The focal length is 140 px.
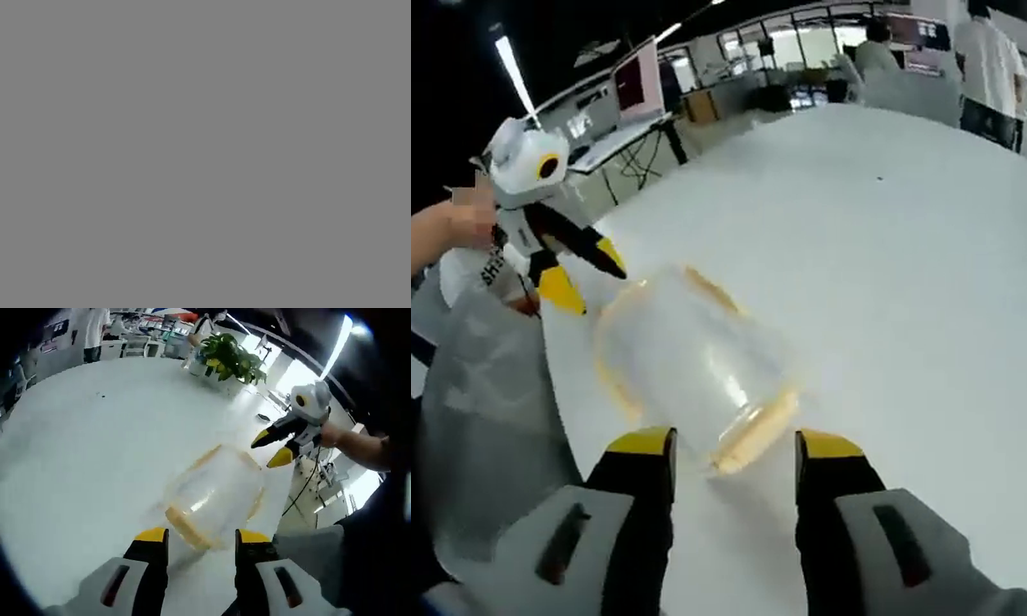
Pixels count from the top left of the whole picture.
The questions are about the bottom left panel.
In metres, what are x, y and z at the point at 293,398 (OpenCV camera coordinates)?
(0.183, -0.140, 0.209)

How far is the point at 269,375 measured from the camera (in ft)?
12.587

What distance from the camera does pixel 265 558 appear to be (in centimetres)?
6.1

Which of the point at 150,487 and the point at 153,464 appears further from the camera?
the point at 153,464

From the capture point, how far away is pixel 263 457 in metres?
0.436

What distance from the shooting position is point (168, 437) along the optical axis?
0.298 meters

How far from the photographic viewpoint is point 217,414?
1.545 ft

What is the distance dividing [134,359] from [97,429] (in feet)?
2.296

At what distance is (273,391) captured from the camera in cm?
398.1

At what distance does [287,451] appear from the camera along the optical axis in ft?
0.662

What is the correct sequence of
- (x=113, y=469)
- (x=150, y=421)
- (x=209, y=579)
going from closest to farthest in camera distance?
(x=209, y=579) < (x=113, y=469) < (x=150, y=421)

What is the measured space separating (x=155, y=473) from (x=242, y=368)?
0.619 m

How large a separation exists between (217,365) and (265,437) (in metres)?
0.489

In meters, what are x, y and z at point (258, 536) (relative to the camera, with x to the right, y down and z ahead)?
(0.043, 0.056, 0.092)

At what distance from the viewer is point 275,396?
2.904 metres

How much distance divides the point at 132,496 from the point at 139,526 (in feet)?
0.163

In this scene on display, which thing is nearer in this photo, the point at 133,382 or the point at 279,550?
the point at 279,550

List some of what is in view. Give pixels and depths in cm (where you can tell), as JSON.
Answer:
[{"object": "yellow latch", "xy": [185, 526], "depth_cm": 14.4}, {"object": "white table", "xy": [84, 449]}, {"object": "clear plastic container", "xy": [215, 494]}, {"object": "potted plant", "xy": [228, 356], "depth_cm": 48.5}]
